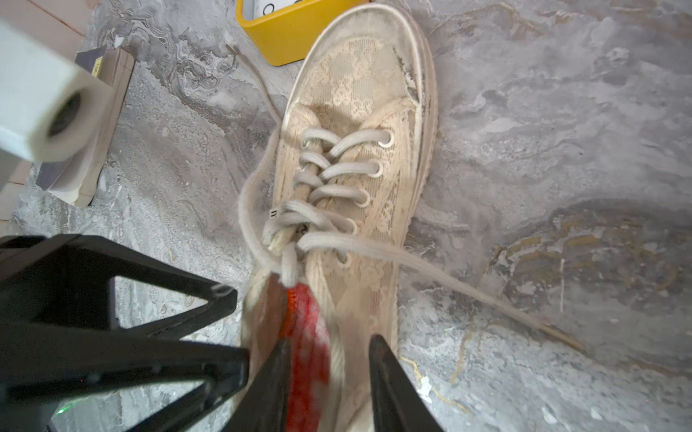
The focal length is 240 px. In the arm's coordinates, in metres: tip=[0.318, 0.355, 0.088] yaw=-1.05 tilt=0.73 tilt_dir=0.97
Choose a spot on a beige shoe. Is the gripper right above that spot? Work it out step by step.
Beige shoe: at (356, 168)
Spot straight below the gripper: (333, 350)
Offset right in the image ≈ 0.003 m
Offset up in the image ≈ 0.078 m
Image right, in the arm's axes = (cos(yaw), sin(yaw)) = (cos(-1.05), sin(-1.05)) = (0.498, -0.867)
Image up, in the arm's axes = (-sin(yaw), cos(yaw)) = (0.867, 0.498)
Move = offset right × image right + offset up × image up = 0.003 × (0.498, -0.867) + 0.078 × (0.867, 0.498) = (0.069, 0.036) m
Target = tip + move = (0.318, 0.355) + (0.069, 0.036) = (0.387, 0.391) m
Length of the move = √(0.069² + 0.036²) = 0.078 m
Lined up (within 0.02 m)? 0.078 ≥ 0.02, so no
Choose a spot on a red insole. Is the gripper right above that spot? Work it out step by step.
Red insole: at (305, 337)
Spot straight below the gripper: (333, 350)
Offset right in the image ≈ -0.013 m
Offset up in the image ≈ 0.003 m
Image right, in the arm's axes = (cos(yaw), sin(yaw)) = (cos(-1.05), sin(-1.05)) = (0.498, -0.867)
Image up, in the arm's axes = (-sin(yaw), cos(yaw)) = (0.867, 0.498)
Move = offset right × image right + offset up × image up = -0.013 × (0.498, -0.867) + 0.003 × (0.867, 0.498) = (-0.004, 0.013) m
Target = tip + move = (0.318, 0.355) + (-0.004, 0.013) = (0.314, 0.368) m
Length of the move = √((-0.004)² + 0.013²) = 0.014 m
Lined up (within 0.02 m)? 0.014 < 0.02, so yes
